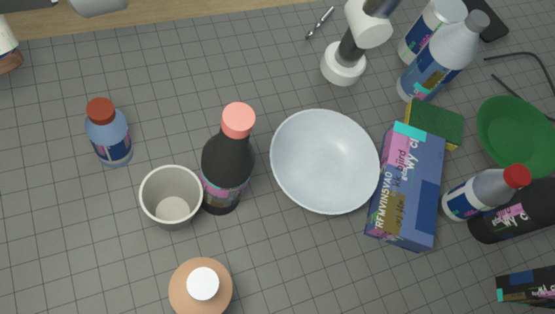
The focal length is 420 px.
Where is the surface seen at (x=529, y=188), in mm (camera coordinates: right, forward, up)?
(326, 541, -41)

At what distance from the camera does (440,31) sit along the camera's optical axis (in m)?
0.62

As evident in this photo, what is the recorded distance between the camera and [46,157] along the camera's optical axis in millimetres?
560

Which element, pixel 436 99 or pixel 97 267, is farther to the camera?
pixel 436 99

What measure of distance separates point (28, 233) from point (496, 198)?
598 mm

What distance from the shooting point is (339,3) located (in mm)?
784

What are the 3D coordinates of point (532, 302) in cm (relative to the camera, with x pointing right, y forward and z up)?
(35.8, 58.7, -20.5)

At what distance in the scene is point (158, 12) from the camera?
1642 millimetres

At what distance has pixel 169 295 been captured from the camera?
1.400ft

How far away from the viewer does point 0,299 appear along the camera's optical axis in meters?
0.48

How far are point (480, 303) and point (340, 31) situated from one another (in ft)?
1.64

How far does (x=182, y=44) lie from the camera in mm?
677

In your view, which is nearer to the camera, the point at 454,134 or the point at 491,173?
the point at 491,173

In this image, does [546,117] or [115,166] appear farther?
[546,117]

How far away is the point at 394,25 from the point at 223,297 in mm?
603

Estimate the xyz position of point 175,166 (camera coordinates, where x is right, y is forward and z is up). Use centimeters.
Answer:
(-12.3, 50.3, -1.1)

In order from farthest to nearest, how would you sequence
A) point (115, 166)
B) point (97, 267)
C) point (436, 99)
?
point (436, 99), point (115, 166), point (97, 267)

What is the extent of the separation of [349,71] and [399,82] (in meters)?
0.10

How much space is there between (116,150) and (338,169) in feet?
1.05

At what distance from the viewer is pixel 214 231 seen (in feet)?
1.86

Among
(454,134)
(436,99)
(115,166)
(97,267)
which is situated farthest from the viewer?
(436,99)

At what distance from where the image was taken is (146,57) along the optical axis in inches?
25.74

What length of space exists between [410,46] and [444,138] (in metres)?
0.17
